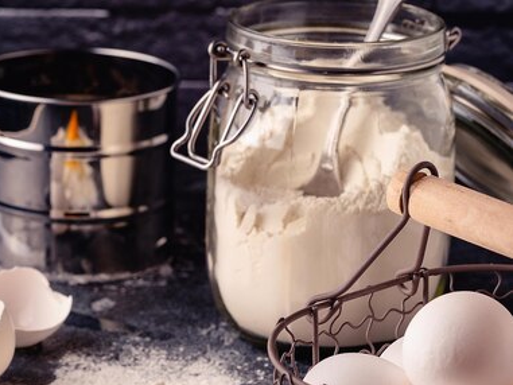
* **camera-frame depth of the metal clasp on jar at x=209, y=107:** 0.848 m
